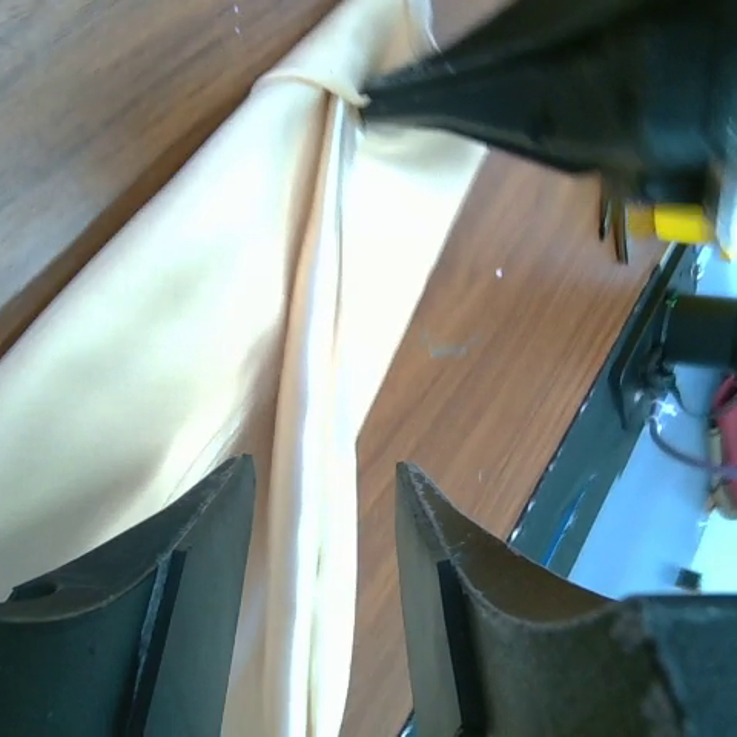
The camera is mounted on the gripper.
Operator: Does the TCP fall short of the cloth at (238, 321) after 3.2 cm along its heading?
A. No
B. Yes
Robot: B
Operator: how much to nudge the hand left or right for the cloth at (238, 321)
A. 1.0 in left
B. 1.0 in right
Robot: A
